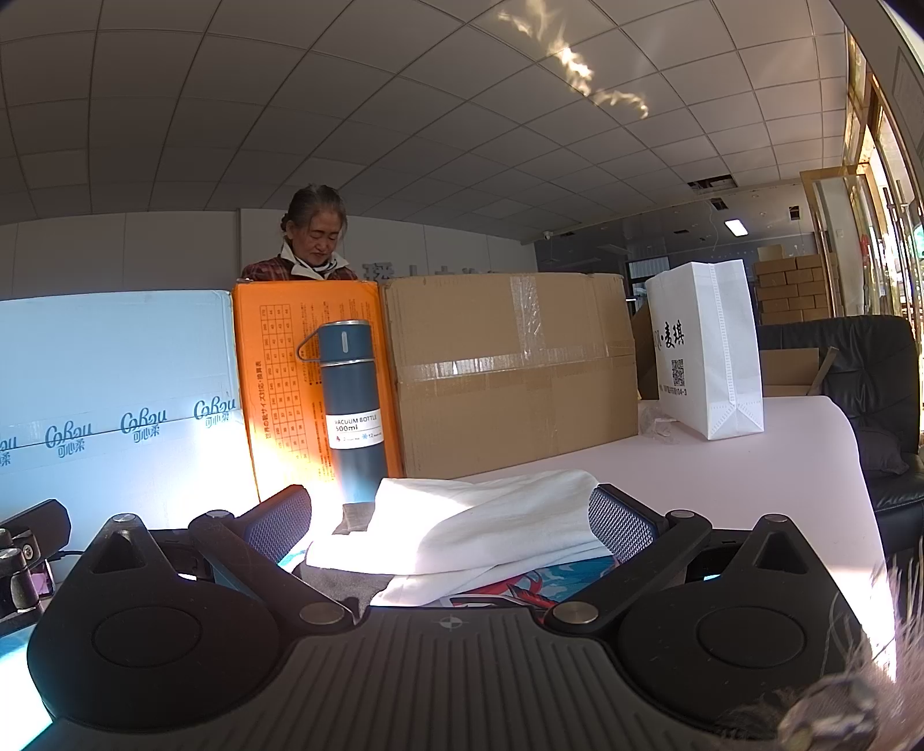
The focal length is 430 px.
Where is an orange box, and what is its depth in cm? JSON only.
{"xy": [274, 313], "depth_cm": 48.6}
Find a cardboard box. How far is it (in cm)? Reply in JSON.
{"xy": [514, 368], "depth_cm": 60.8}
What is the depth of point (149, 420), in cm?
36.3
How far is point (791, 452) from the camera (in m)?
0.408
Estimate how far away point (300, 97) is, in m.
2.164
